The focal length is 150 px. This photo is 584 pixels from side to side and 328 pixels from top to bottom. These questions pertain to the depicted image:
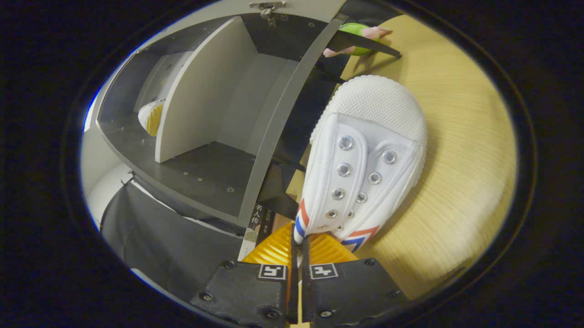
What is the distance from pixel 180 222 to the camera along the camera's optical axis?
2.139 ft

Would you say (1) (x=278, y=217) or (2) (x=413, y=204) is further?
(1) (x=278, y=217)

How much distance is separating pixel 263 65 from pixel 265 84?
82 mm

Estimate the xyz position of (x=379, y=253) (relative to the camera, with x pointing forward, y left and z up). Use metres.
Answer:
(0.092, -0.076, -0.092)

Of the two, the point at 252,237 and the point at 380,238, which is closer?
the point at 380,238

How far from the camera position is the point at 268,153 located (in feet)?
0.503

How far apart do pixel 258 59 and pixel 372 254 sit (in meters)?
0.563

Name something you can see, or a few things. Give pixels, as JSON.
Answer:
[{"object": "shoe", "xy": [365, 159]}]

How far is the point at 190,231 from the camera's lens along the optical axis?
2.088 ft

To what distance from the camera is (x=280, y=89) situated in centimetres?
37.3

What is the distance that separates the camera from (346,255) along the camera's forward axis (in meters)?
0.077

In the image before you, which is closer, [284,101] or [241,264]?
[241,264]

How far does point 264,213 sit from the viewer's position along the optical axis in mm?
400

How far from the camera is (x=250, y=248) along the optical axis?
11.65 inches

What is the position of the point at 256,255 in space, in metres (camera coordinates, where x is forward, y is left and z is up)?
(0.082, 0.028, -0.073)

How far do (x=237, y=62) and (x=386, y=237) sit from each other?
0.537 m

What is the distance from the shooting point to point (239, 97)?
37.1cm
